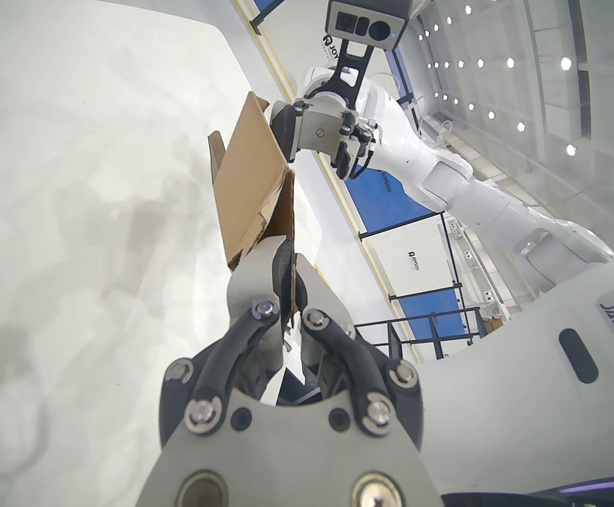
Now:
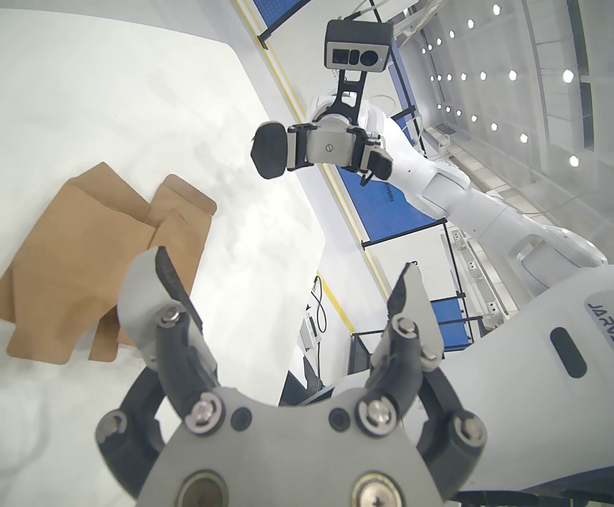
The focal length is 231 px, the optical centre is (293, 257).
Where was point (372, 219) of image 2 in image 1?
[370, 210]
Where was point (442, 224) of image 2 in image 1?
[439, 215]
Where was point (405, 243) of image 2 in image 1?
[402, 234]
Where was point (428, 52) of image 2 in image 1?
[425, 39]
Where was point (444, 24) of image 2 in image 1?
[442, 10]
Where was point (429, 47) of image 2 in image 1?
[426, 33]
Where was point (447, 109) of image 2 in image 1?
[444, 97]
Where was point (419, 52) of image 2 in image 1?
[416, 38]
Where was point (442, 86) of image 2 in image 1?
[439, 73]
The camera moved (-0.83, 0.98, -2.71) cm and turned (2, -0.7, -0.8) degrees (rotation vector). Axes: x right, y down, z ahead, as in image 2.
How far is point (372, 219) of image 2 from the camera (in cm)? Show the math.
In image 1: (370, 210)
Lens distortion: small
Without the rotation = (370, 210) rotated by (-2, 0.7, 0.8) degrees = (373, 219)
Shift in x = 373 - 372 = 1 px, too small to triangulate
Depth ~ 319.9 cm
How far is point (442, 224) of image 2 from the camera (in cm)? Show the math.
In image 1: (439, 215)
Lens distortion: small
Without the rotation = (439, 215) rotated by (-2, 0.7, 0.8) degrees = (443, 225)
Shift in x = 443 - 442 = 1 px, too small to triangulate
Depth ~ 298.2 cm
